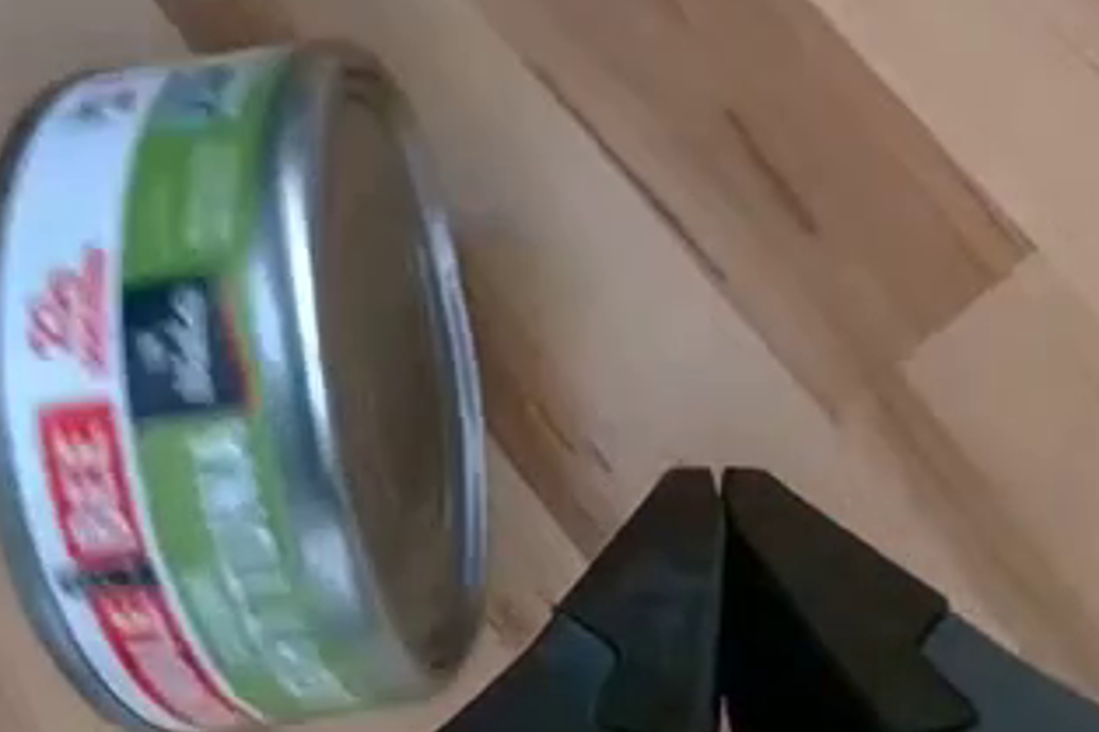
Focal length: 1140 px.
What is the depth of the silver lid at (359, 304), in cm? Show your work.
Actual size ≈ 7.2 cm
Endpoints: (332, 45), (400, 693)
Apparent size = √((400 - 332)² + (693 - 45)²) = 652 px
Depth = focal length × actual size / apparent size = 1140 × 7.2 / 652 = 12.6 cm
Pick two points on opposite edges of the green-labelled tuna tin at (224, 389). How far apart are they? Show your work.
Actual size ≈ 7.1 cm
Endpoints: (178, 69), (273, 720)
Apparent size = √((273 - 178)² + (720 - 69)²) = 658 px
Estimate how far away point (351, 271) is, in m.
0.122
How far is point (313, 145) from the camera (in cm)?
11.6
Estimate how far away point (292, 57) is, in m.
0.124
